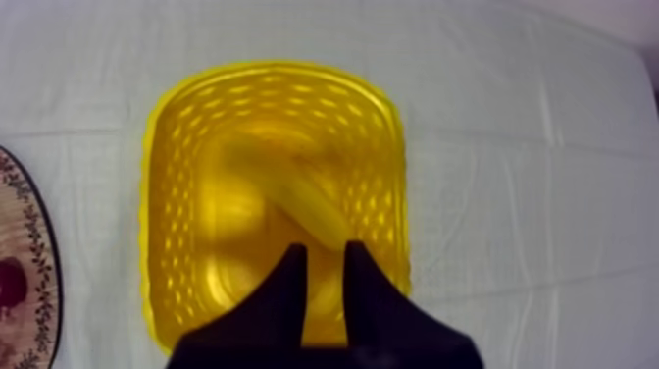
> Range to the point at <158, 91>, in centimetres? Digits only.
33.1
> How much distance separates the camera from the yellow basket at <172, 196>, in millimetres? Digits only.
269
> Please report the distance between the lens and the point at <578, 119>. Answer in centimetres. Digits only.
43.1
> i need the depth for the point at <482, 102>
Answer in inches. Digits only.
15.7
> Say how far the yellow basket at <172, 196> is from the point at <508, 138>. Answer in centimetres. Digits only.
35.0
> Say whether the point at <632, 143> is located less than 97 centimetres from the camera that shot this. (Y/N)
Y
